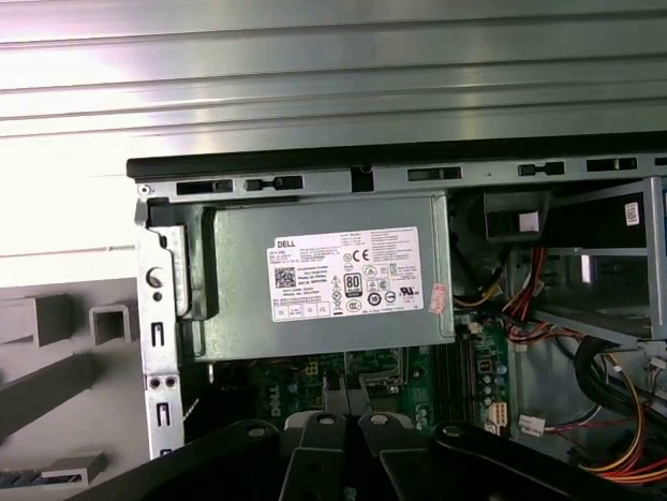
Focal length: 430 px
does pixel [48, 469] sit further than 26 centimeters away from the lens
yes
